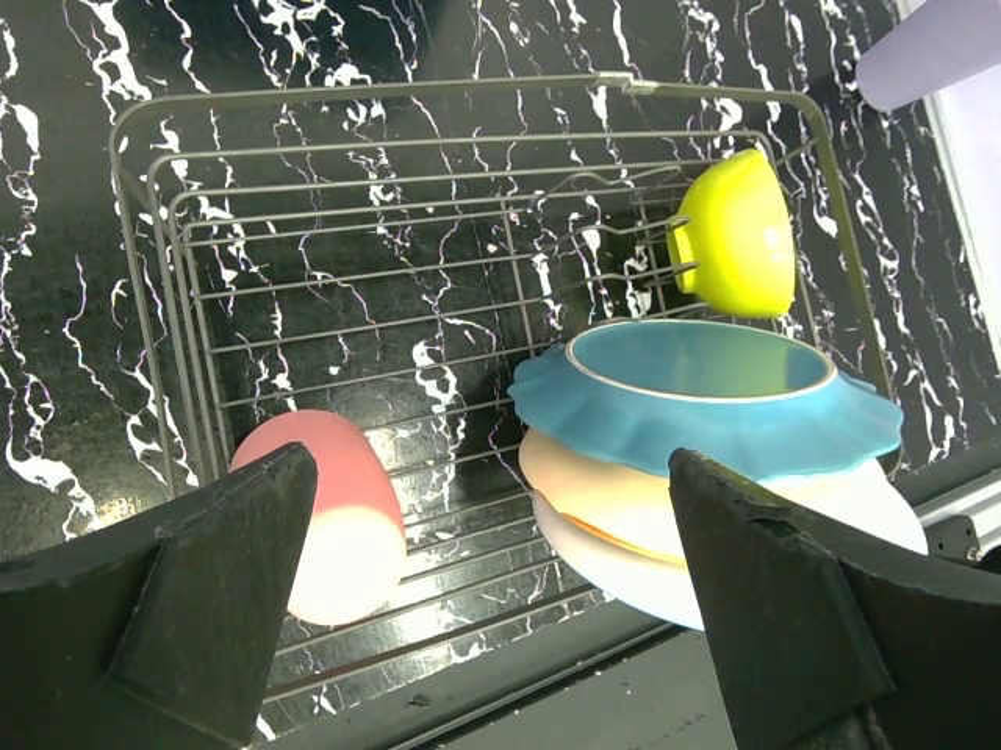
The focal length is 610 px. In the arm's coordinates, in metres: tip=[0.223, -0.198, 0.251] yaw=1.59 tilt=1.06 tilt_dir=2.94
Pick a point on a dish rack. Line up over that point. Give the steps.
Dish rack: at (360, 250)
Going straight down, the gripper lands at: (383, 464)
Offset right in the picture ≈ -0.003 m
Offset up in the picture ≈ 0.136 m
Picture right, in the arm's axes = (cos(yaw), sin(yaw)) = (cos(1.59), sin(1.59)) = (-0.019, 1.000)
Picture up, in the arm's axes = (-sin(yaw), cos(yaw)) = (-1.000, -0.019)
Move = offset right · picture right + offset up · picture up = -0.003 · (-0.019, 1.000) + 0.136 · (-1.000, -0.019) = (-0.136, -0.006) m
Target = tip + move = (0.223, -0.198) + (-0.136, -0.006) = (0.087, -0.204) m
Distance to move = √((-0.136)² + (-0.006)²) = 0.136 m
Lined up before moving (within 0.02 m)? 0.136 ≥ 0.02, so no
